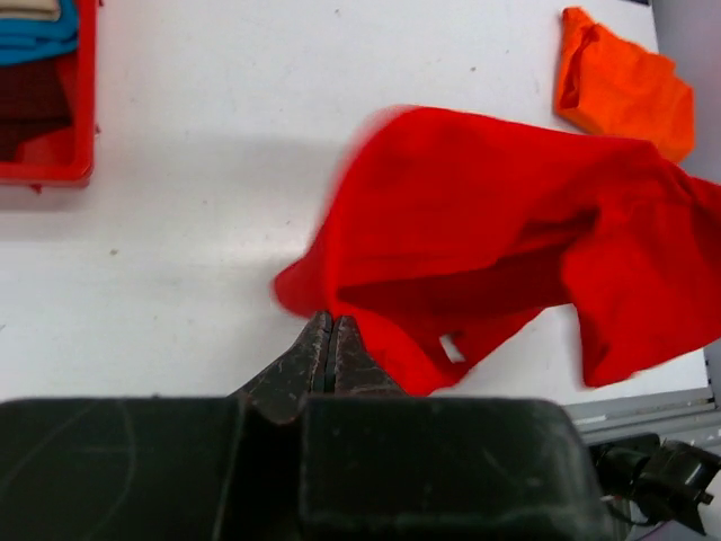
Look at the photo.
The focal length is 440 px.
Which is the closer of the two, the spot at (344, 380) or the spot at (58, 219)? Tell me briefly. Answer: Closer: the spot at (344, 380)
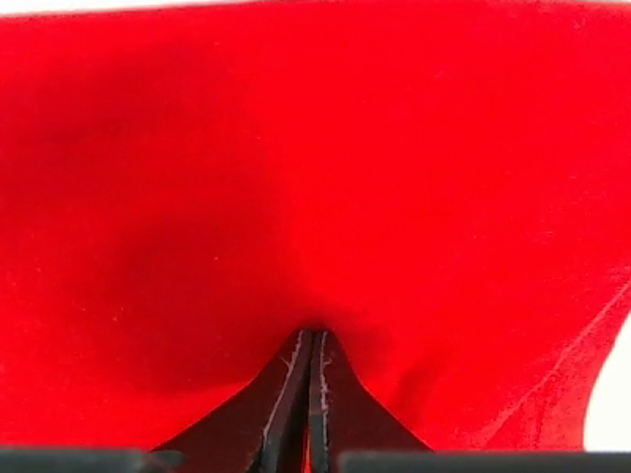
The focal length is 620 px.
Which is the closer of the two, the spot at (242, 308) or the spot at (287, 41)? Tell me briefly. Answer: Closer: the spot at (287, 41)
